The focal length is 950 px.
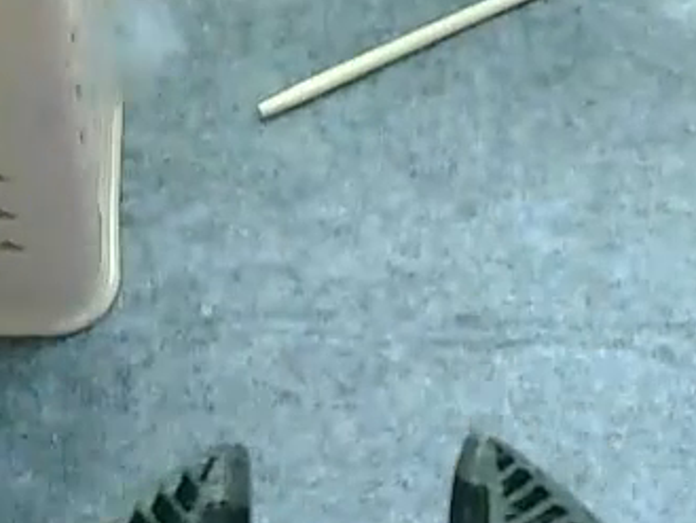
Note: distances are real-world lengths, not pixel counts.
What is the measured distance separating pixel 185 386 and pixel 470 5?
171 millimetres

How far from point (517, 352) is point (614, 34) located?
0.428 ft

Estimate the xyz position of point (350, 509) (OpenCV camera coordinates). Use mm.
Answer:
(1, 64, 247)

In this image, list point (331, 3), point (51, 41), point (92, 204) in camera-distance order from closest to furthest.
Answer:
point (51, 41), point (92, 204), point (331, 3)

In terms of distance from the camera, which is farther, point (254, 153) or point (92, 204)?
point (254, 153)

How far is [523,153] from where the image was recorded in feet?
1.012

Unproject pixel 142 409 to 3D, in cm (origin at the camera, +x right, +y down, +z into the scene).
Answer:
(-5.5, 4.0, 25.4)

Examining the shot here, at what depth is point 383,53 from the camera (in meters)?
0.320

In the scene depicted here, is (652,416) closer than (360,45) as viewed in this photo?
Yes

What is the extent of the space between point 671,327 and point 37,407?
0.181 meters

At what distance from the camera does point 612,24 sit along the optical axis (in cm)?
33.9

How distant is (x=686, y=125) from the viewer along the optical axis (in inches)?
12.59

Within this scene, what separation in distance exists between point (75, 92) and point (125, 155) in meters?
0.112

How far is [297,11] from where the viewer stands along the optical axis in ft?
1.076

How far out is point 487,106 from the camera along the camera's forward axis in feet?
1.037

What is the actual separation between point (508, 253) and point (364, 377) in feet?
0.200

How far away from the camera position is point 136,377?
0.259 m

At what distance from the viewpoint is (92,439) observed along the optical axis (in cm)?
24.9

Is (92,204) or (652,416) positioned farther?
(652,416)

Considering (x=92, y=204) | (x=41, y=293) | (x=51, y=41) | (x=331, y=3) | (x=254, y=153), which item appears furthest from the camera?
(x=331, y=3)

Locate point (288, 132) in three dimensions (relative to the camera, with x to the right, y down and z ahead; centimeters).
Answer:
(-1.9, -4.1, 30.3)

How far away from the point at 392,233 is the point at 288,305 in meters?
0.040

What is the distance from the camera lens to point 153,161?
293 mm
